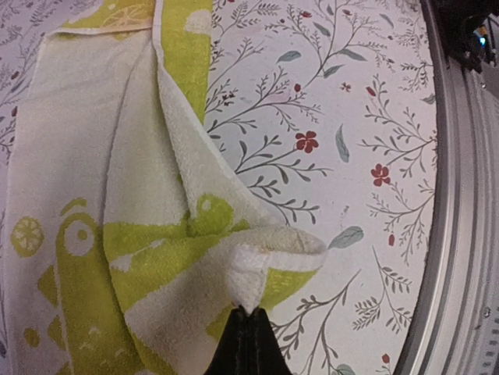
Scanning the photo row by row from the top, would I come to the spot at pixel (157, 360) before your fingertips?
no
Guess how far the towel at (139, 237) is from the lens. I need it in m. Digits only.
0.151
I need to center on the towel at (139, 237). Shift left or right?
left
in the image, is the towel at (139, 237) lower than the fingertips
no
